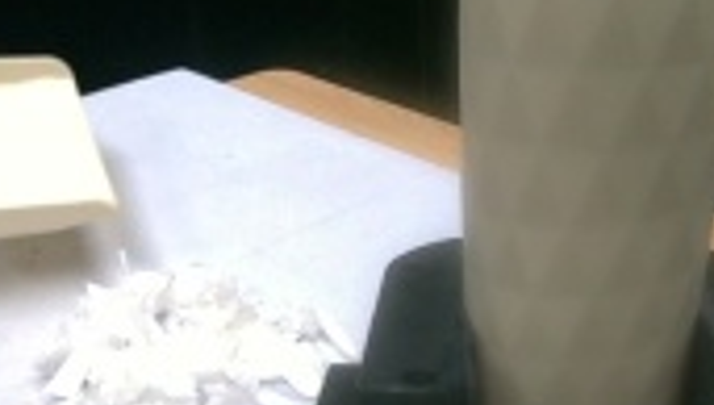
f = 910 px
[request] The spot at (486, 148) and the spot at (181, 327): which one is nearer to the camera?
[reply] The spot at (486, 148)
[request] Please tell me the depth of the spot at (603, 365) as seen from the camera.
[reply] Roughly 8.2 centimeters
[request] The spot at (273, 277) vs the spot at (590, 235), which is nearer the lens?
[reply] The spot at (590, 235)
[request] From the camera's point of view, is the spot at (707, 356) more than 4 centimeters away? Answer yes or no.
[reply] Yes
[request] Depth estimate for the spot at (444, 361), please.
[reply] Roughly 8.1 centimeters
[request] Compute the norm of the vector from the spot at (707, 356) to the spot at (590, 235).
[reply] Roughly 1.9 centimeters
